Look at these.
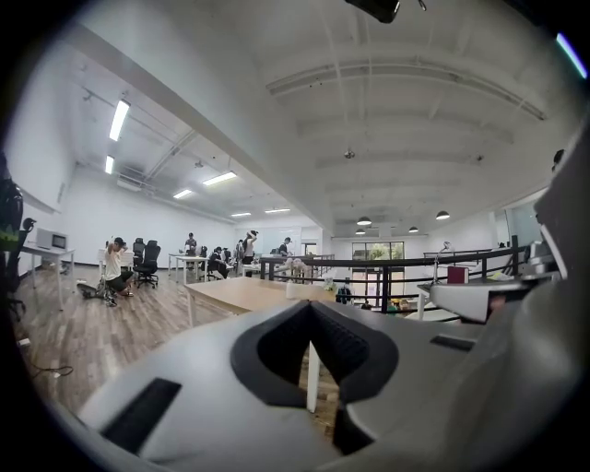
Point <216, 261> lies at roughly 13.2 ft from the camera.
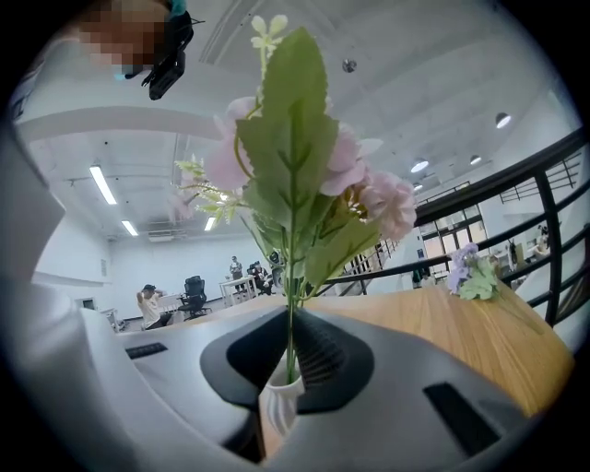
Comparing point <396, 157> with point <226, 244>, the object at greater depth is point <226, 244>.
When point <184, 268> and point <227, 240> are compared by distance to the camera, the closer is point <184, 268>.
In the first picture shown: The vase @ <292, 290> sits 3.2 ft from the camera.
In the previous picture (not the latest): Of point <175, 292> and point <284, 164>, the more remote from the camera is point <175, 292>.
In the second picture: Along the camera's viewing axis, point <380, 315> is 1.0 ft out.
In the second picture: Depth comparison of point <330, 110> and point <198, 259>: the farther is point <198, 259>.
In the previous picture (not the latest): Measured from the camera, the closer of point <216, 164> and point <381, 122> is point <381, 122>.
